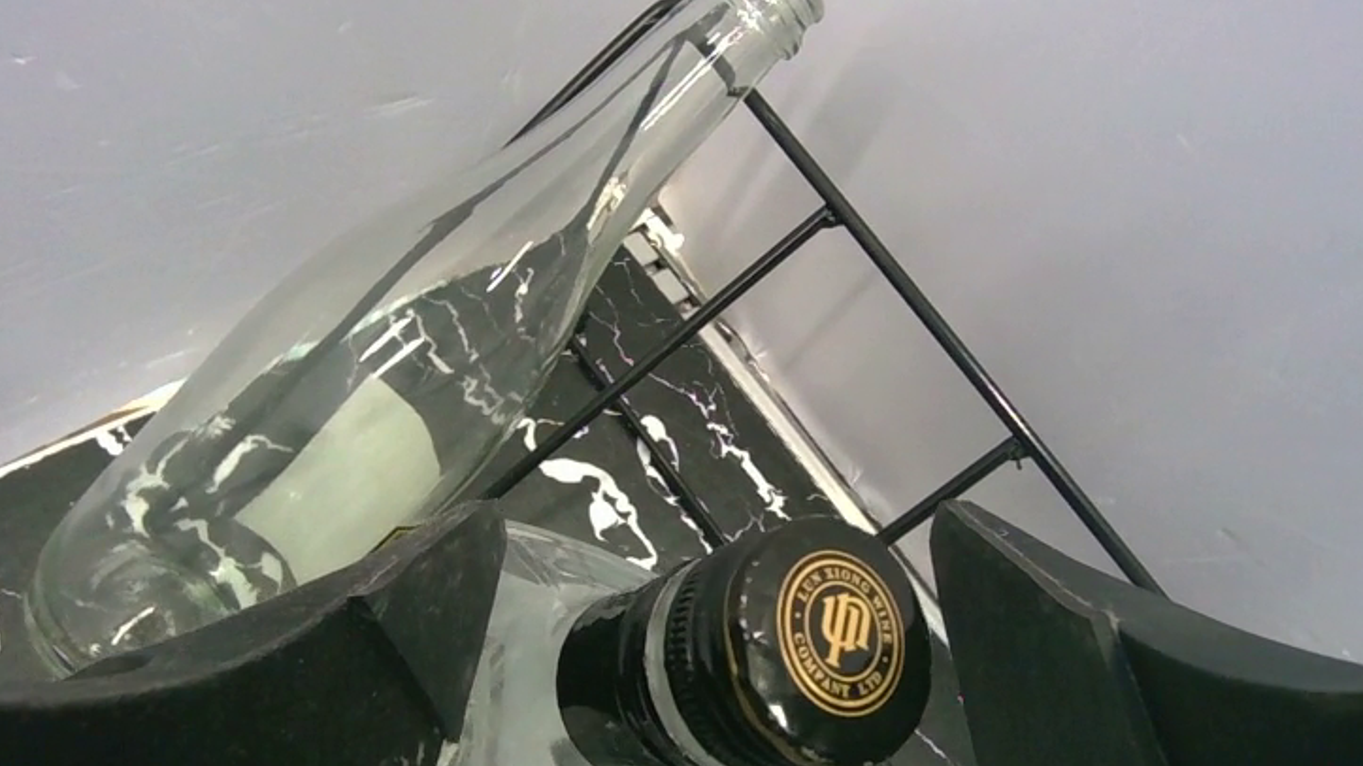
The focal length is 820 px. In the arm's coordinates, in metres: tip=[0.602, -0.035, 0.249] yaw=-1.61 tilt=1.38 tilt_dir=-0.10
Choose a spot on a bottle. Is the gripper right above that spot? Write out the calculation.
Bottle: at (755, 666)
Spot straight below the gripper: (538, 704)
Gap right in the picture ≈ -0.003 m
Gap up in the picture ≈ -0.037 m, after correcting for the viewing angle (in raw pixels, the point is above the landing spot)
Picture right, in the arm's axes = (cos(yaw), sin(yaw)) = (cos(-1.61), sin(-1.61)) = (-0.039, -0.999)
Picture up, in the arm's axes = (-sin(yaw), cos(yaw)) = (0.999, -0.039)
Move = gap right × picture right + gap up × picture up = -0.003 × (-0.039, -0.999) + (-0.037) × (0.999, -0.039) = (-0.037, 0.004) m
Goal = tip + move = (0.602, -0.035) + (-0.037, 0.004) = (0.565, -0.031) m
Length of the move = √((-0.037)² + 0.004²) = 0.037 m
Lined up (within 0.02 m)? 0.037 ≥ 0.02, so no
